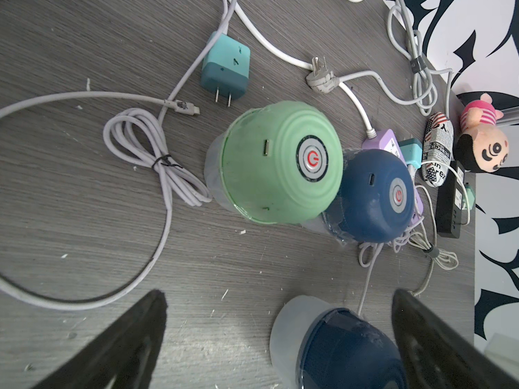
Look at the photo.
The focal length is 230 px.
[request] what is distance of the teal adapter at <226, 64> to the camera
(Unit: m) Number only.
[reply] 0.217
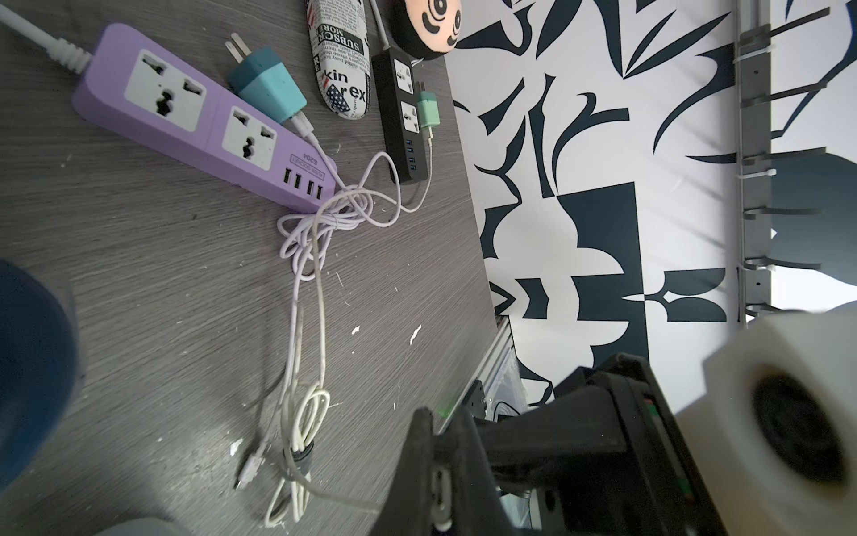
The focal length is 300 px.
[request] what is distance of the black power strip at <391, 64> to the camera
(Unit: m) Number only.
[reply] 0.385
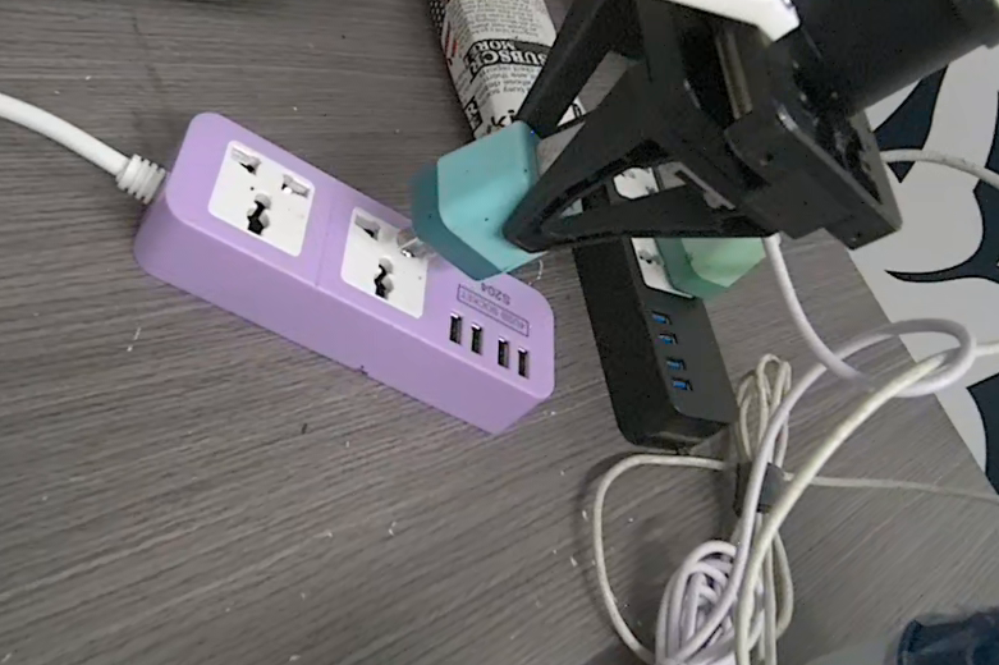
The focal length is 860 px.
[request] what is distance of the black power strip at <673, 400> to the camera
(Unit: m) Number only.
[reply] 0.370
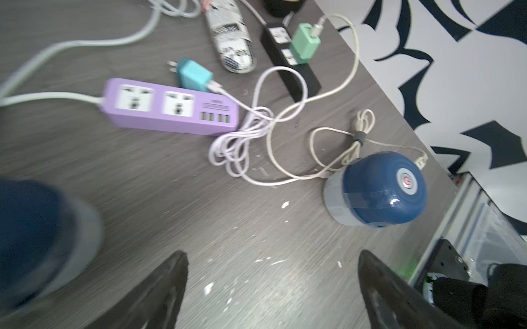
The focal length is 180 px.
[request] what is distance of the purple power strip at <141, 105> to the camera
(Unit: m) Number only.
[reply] 0.225
